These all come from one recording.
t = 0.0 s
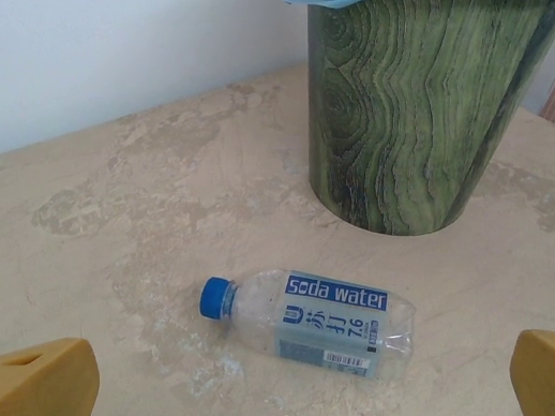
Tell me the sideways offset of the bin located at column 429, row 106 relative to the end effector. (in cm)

Right: 10.0 cm

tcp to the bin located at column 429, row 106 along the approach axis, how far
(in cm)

Approx. 25.0 cm

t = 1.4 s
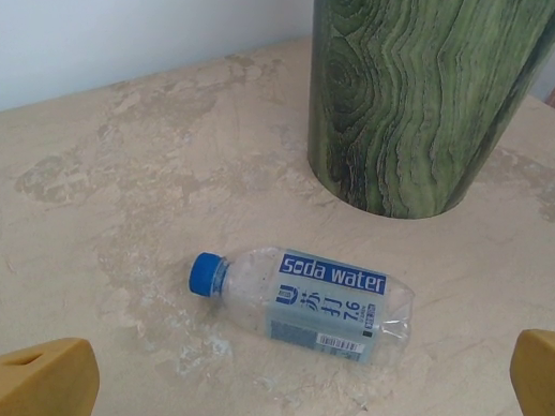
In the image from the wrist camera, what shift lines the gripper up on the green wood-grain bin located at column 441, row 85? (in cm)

Right: 10.2 cm; up: 1.4 cm

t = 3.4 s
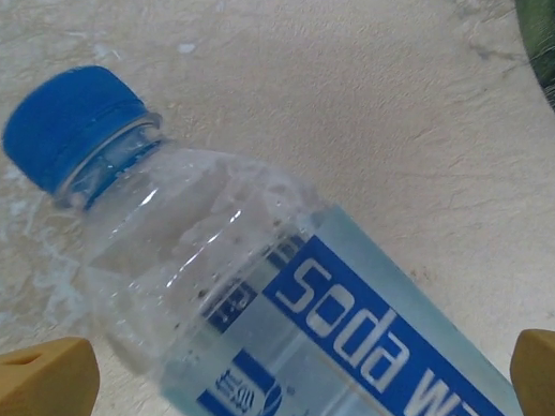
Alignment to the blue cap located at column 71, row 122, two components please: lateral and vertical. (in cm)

Left: 5.1 cm; up: 4.7 cm

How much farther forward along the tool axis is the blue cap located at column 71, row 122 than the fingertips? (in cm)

Approx. 2.1 cm

